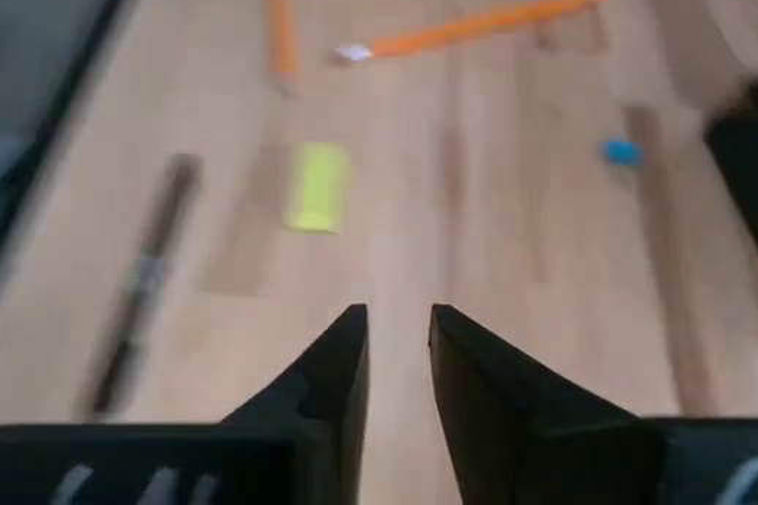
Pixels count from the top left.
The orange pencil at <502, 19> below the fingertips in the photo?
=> No.
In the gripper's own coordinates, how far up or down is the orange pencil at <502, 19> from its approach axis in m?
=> 0.083 m up.
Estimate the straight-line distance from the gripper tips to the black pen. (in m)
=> About 0.164 m.
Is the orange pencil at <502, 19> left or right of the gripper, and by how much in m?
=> 0.079 m to the right.
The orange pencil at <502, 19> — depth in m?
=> About 0.296 m.
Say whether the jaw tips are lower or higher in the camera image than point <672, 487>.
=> Higher.
